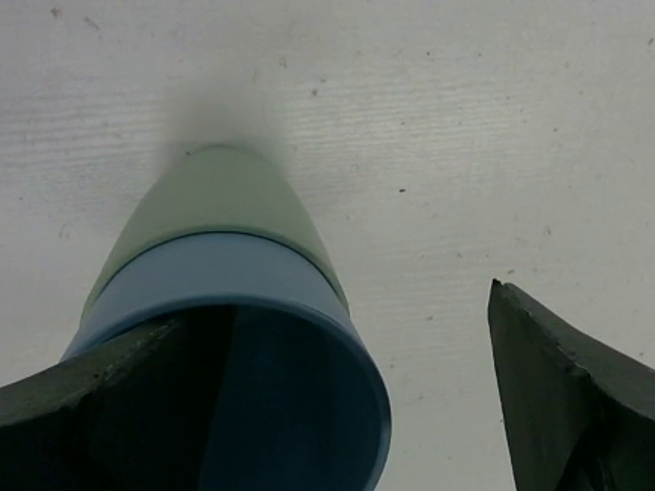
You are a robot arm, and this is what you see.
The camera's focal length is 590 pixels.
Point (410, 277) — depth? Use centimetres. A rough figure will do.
around 30 centimetres
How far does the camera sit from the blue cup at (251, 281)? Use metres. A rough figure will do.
around 0.13 metres
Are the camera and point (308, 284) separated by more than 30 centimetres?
no
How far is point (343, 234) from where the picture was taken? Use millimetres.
around 288 millimetres
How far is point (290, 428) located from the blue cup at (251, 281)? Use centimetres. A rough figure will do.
around 7 centimetres
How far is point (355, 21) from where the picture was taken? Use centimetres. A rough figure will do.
around 24 centimetres
